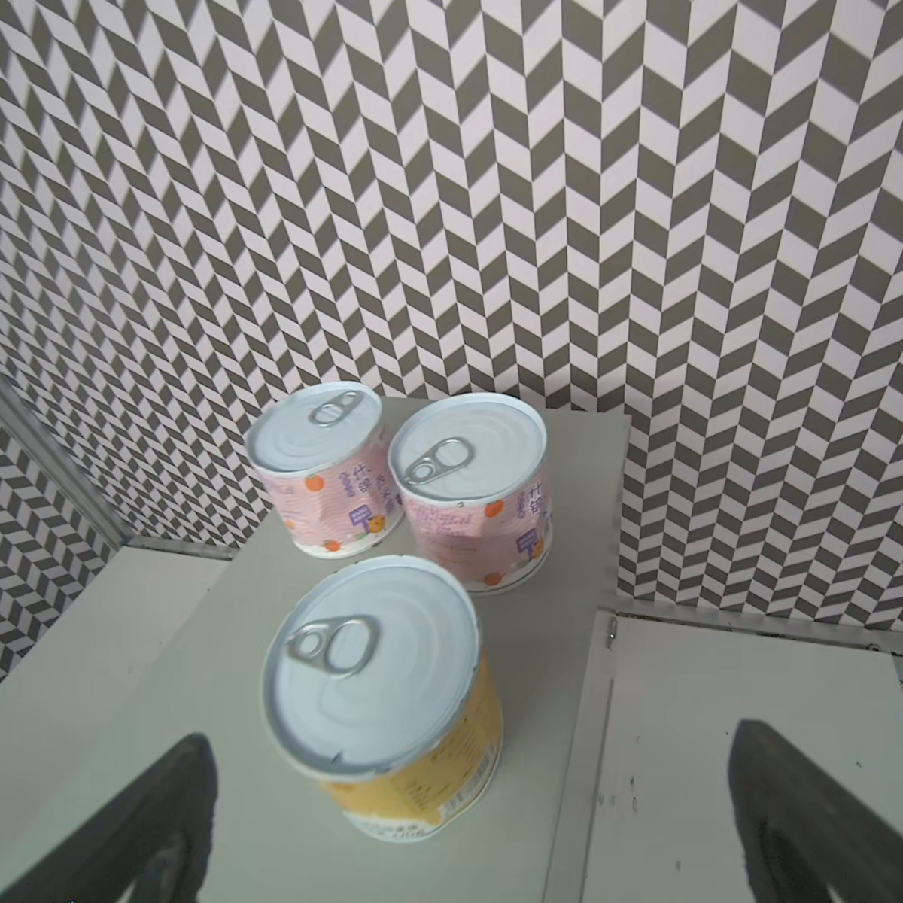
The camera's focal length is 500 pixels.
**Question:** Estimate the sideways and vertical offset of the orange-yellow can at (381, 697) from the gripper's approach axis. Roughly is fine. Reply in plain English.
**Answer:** Shift 2 centimetres left and 4 centimetres down.

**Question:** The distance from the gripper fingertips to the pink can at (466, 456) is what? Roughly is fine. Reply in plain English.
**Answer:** Approximately 15 centimetres.

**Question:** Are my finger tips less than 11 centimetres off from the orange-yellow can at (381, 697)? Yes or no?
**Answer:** Yes.

